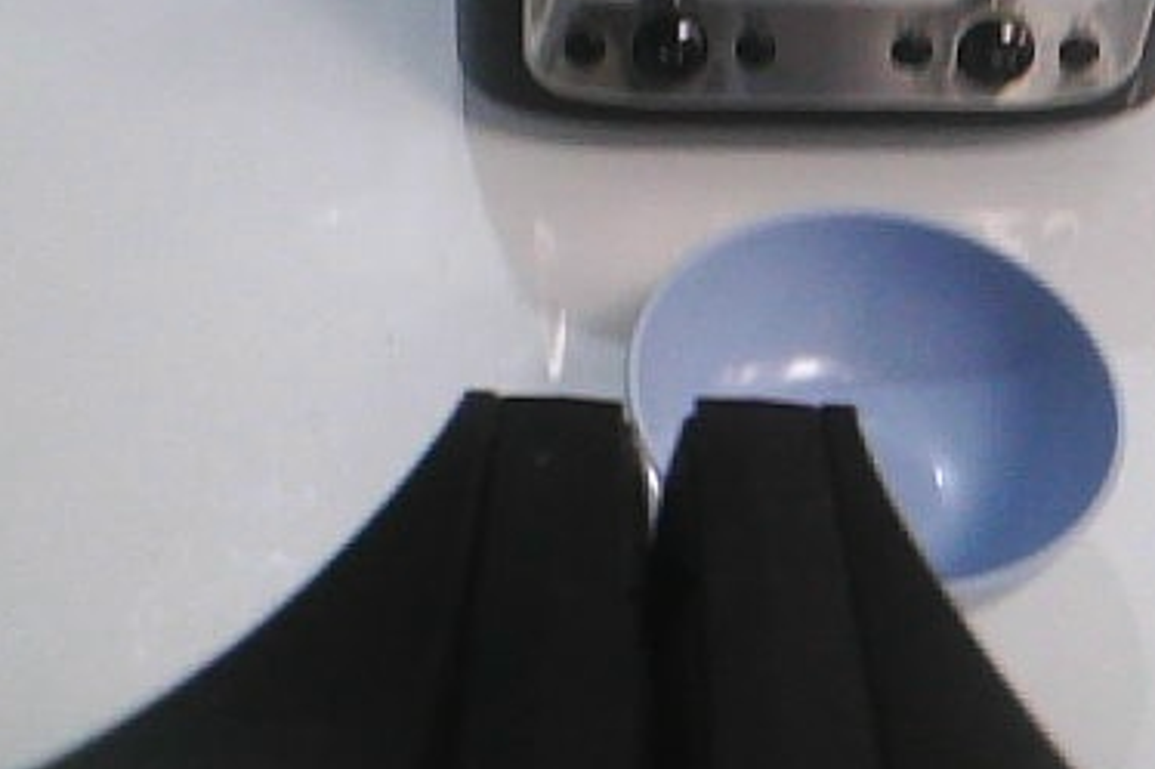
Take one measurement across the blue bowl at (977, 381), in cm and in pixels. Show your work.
Real size ≈ 13.2 cm
Opposite edges: (659, 288), (1109, 477)
Size in pixels = √((1109 − 659)² + (477 − 288)²) = 488 px
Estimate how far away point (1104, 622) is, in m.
0.42
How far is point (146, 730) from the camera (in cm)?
7.4
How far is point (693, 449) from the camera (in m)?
0.11
